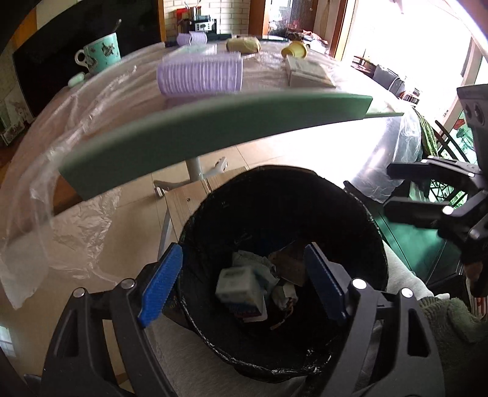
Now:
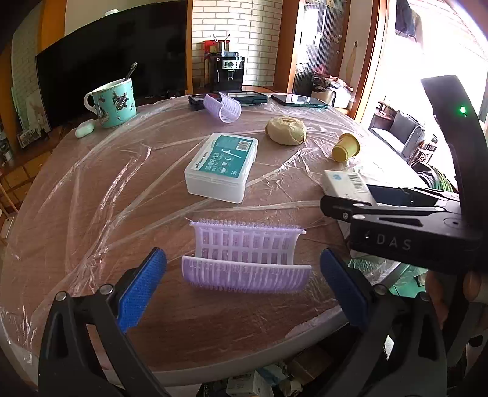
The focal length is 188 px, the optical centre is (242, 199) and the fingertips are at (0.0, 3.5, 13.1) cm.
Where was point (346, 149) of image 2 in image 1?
[293, 51]
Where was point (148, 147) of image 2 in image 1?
[134, 66]
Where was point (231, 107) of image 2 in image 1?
[198, 38]
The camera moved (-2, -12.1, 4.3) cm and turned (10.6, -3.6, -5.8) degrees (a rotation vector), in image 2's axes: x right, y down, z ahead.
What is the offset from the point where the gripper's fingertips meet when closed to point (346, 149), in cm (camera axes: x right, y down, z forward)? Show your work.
Same point in image 1: (293, 51)
Lens distortion: too large to triangulate
Estimated depth ≈ 21.6 cm
Right of the camera ≈ 13.9 cm
Down from the camera ≈ -6.7 cm
Offset = (right, down, depth) - fingertips = (13.9, -6.7, 21.6) - (0.0, 3.5, 13.1) = (13.9, -10.2, 8.5) cm
If I closed now, would that point be between the fingertips? no
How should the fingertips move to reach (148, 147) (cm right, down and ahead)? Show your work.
Same point in image 1: (134, 66)
Lens distortion: too large to triangulate
Estimated depth ≈ 22.4 cm
Right of the camera ≈ -12.7 cm
Down from the camera ≈ -7.1 cm
Offset = (right, down, depth) - fingertips = (-12.7, -7.1, 22.4) - (0.0, 3.5, 13.1) = (-12.7, -10.6, 9.3) cm
If I closed now, would that point be between the fingertips? no
